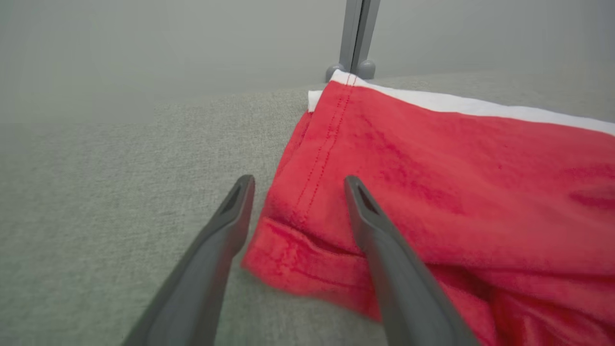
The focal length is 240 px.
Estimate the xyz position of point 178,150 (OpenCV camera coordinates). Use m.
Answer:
(-0.081, -0.010, 0.148)

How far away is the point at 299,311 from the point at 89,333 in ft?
0.256

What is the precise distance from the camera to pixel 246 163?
0.138 metres

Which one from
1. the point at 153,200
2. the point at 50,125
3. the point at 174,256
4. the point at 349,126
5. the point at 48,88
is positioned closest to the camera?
the point at 174,256

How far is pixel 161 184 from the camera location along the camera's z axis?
0.422ft

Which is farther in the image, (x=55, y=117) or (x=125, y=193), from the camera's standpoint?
(x=55, y=117)

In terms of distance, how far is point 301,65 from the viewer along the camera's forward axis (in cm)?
44.8

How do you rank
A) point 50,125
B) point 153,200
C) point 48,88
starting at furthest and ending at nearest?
point 48,88
point 50,125
point 153,200

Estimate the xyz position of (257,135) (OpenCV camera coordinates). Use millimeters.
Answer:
(-33, -20, 156)

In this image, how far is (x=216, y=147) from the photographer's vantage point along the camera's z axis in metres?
0.148

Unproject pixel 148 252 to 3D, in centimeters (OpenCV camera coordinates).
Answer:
(-7.0, 3.8, 10.2)

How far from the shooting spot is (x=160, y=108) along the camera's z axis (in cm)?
18.5

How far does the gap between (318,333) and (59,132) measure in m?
0.227

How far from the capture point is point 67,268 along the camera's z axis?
97 mm

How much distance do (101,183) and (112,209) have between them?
0.025 m

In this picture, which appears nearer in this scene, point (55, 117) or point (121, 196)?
point (121, 196)

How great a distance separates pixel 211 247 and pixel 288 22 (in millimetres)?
404

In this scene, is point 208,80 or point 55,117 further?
point 208,80

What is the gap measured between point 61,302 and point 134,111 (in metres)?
0.144

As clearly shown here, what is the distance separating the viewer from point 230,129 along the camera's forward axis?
0.162m

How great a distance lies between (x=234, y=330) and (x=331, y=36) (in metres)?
0.444

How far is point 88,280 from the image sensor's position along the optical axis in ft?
0.308

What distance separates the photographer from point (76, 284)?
92 millimetres
